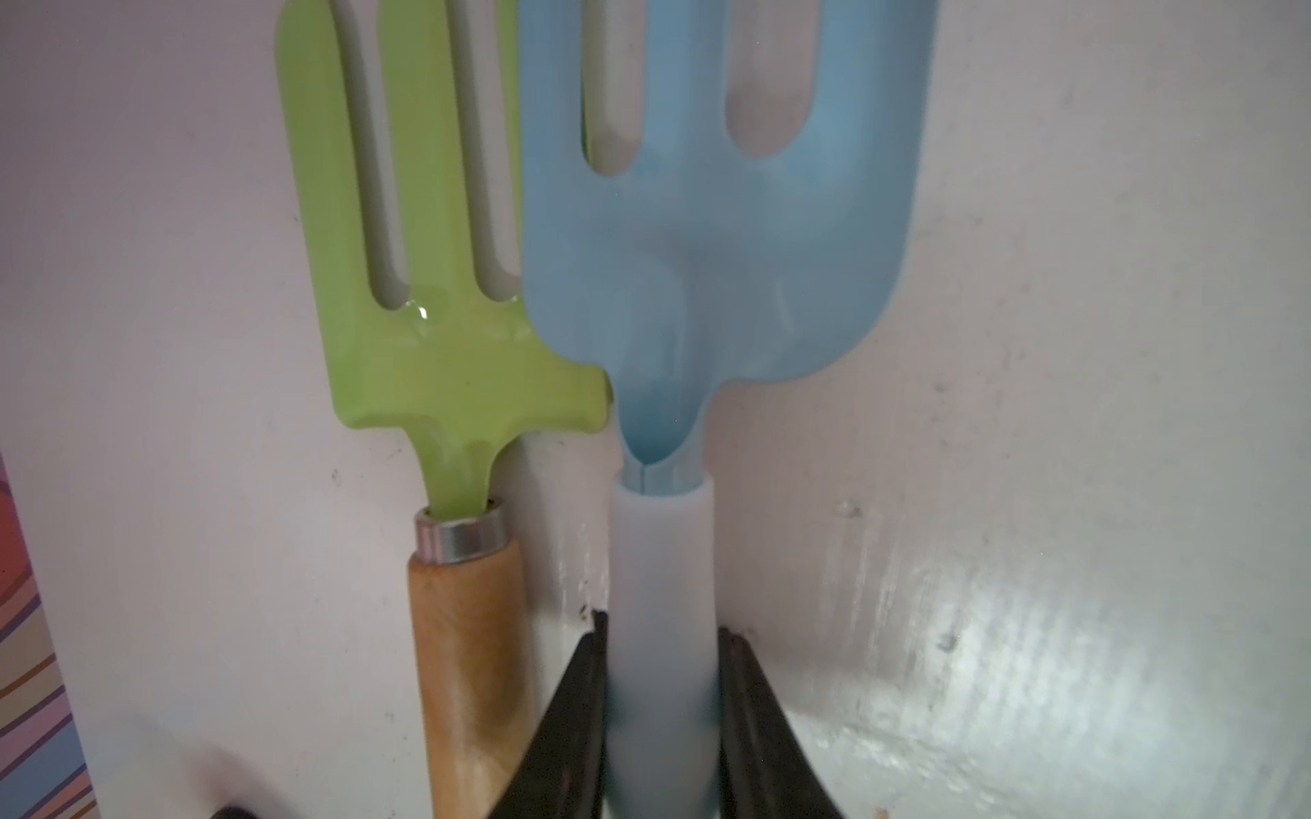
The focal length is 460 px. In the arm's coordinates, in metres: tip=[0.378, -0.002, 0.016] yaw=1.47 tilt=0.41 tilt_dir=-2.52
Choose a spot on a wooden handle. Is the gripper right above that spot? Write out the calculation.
Wooden handle: pixel (472, 656)
Where the gripper would land: (656, 661)
Error right in the image ≈ -0.035 m
Error up in the image ≈ 0.004 m
Image right, in the arm's axes = (cos(yaw), sin(yaw)) = (cos(1.47), sin(1.47)) = (0.101, 0.995)
Image up, in the arm's axes = (-sin(yaw), cos(yaw)) = (-0.995, 0.101)
Move = error right × image right + error up × image up = -0.035 × (0.101, 0.995) + 0.004 × (-0.995, 0.101) = (-0.008, -0.034) m
Target = tip + move = (0.378, -0.002) + (-0.008, -0.034) = (0.370, -0.036) m
Distance to move = √((-0.008)² + (-0.034)²) = 0.035 m
Lined up (within 0.02 m)? 0.035 ≥ 0.02, so no
